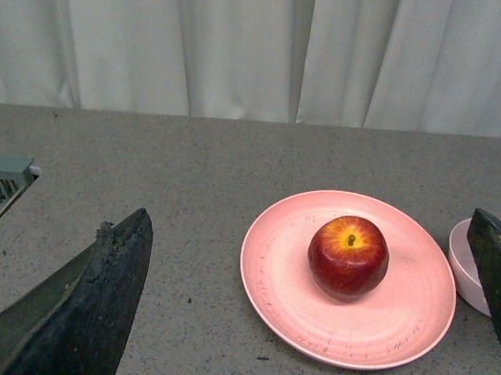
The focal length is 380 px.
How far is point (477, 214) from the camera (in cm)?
9.8
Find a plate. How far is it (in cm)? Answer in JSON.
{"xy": [381, 331], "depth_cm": 37.0}
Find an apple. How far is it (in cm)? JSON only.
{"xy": [346, 250], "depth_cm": 36.6}
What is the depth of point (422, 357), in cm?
35.5
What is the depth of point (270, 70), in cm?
65.5
